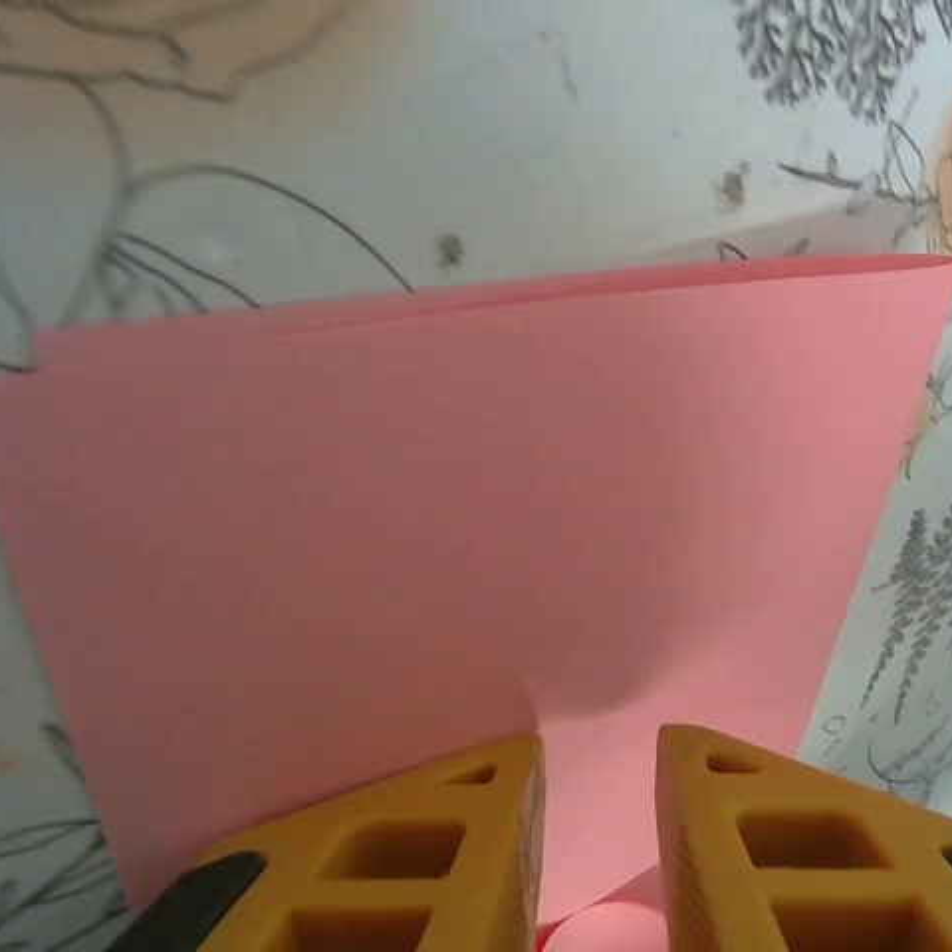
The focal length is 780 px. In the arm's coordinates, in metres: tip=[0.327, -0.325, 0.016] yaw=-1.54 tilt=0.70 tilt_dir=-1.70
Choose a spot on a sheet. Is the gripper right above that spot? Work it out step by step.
Sheet: pixel (476, 538)
Where the gripper would land: (573, 741)
Offset right in the image ≈ -0.010 m
Offset up in the image ≈ 0.036 m
Image right, in the arm's axes = (cos(yaw), sin(yaw)) = (cos(-1.54), sin(-1.54)) = (0.031, -1.000)
Image up, in the arm's axes = (-sin(yaw), cos(yaw)) = (1.000, 0.031)
Move = offset right * image right + offset up * image up = -0.010 * (0.031, -1.000) + 0.036 * (1.000, 0.031) = (0.036, 0.011) m
New position = tip + move = (0.327, -0.325) + (0.036, 0.011) = (0.363, -0.314) m
Length of the move = sqrt(0.036^2 + 0.011^2) = 0.038 m
Lined up (within 0.02 m)? 0.038 >= 0.02, so no
